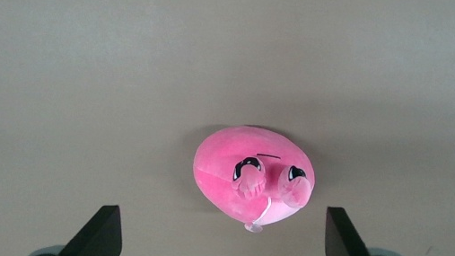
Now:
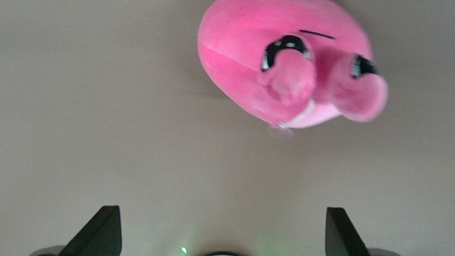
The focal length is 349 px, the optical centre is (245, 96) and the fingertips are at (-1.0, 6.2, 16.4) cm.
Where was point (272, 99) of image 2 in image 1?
[242, 199]
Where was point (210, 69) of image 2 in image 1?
[202, 185]
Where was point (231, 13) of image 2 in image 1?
[214, 146]
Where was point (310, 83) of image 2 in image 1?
[262, 184]
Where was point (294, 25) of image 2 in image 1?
[253, 151]
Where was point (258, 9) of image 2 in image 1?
[230, 143]
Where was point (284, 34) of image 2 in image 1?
[246, 157]
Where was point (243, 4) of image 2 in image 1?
[222, 140]
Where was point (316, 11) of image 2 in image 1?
[268, 141]
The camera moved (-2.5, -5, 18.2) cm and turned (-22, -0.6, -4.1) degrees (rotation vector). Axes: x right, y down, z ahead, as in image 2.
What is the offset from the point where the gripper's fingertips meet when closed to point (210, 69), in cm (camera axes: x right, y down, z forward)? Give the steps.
Same point in image 1: (202, 185)
Lens distortion: small
Corrected for the turn = (202, 185) rotated by (22, 0.6, 4.1) degrees = (205, 46)
Shift in y = 46 − 69 = -23 px
Pixels from centre = 46 − 96 = -50 px
Depth = (focal length × move down − pixels from centre × move ahead) / shift = (349 × (-5) − (-50) × 18.2) / (-23) = (-1745 − (-910)) / (-23) = -835 / (-23) = 36.3 cm
Right of the camera = (x − centre x) × depth / focal length = (210 − 245) × 36.3 / 349 = -3.6 cm
Down from the camera = (y − centre y) × depth / focal length = (69 − 96) × 36.3 / 349 = -2.8 cm
From the fingertips = (right, down, depth) − fingertips = (-3.6, -2.8, 36.3) − (-1.0, 6.2, 16.4) = (-2.6, -9.0, 19.9) cm
Between the fingers? no
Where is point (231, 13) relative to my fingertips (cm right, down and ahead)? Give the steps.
Same point in image 1: (214, 146)
Lens distortion: small, but the point shifts too little to triangulate reliably
Depth ≈ 33.3 cm
Right of the camera = (x − centre x) × depth / focal length = (231 − 245) × 33.3 / 349 = -1.3 cm
Down from the camera = (y − centre y) × depth / focal length = (13 − 96) × 33.3 / 349 = -7.9 cm
From the fingertips = (right, down, depth) − fingertips = (-1.3, -7.9, 33.3) − (-1.0, 6.2, 16.4) = (-0.3, -14.1, 16.9) cm
Between the fingers? no
